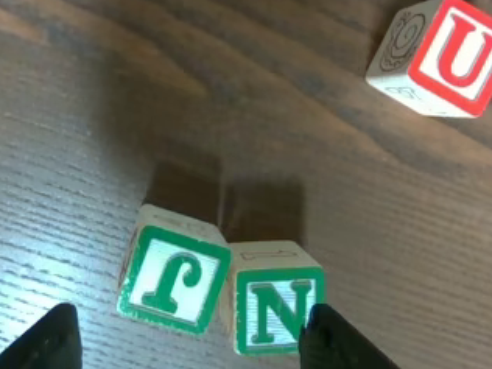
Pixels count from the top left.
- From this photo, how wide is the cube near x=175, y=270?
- 1.2 inches
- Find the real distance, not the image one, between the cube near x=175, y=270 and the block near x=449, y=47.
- 4.4 inches
